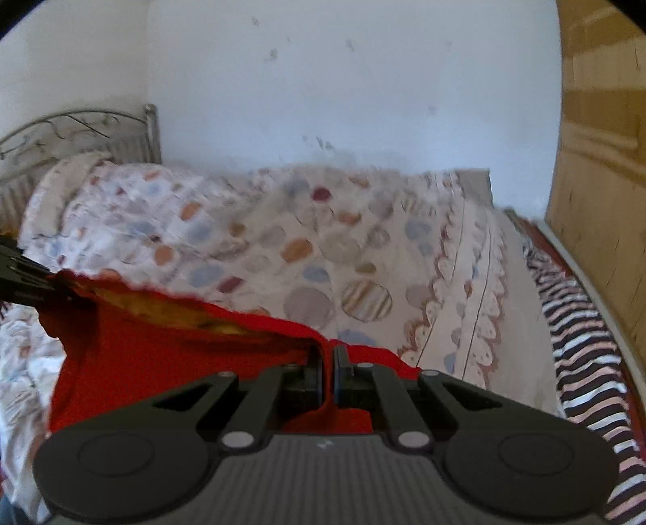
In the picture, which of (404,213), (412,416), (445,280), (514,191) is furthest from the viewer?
(514,191)

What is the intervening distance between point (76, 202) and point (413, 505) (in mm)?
1141

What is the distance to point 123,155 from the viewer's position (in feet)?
4.632

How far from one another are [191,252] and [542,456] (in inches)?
25.63

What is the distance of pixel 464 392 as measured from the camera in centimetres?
7.5

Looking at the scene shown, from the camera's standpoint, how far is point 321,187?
26.05 inches

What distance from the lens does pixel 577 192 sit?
801 mm

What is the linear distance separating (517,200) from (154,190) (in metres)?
1.466

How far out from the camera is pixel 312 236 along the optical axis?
0.569 meters

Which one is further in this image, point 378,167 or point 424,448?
point 378,167

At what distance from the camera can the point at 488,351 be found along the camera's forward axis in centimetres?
35.9

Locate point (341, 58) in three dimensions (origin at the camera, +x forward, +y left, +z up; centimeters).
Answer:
(110.8, -6.6, 103.5)

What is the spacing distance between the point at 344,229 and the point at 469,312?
0.285 metres

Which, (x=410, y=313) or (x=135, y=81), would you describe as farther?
(x=135, y=81)

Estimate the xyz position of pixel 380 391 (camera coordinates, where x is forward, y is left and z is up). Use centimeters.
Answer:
(8.0, -1.5, -3.1)

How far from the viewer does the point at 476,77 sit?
37.74 inches

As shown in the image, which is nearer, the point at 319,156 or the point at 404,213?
the point at 404,213

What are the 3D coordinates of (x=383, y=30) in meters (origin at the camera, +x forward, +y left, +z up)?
(0.976, -0.252, 1.125)

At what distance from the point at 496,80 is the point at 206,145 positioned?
5.242ft

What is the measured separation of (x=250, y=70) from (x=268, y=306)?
1431 mm

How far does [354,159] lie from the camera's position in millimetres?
1358

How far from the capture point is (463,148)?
115.2 cm

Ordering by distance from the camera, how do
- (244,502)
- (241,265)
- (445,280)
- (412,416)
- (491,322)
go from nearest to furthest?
(244,502), (412,416), (491,322), (445,280), (241,265)
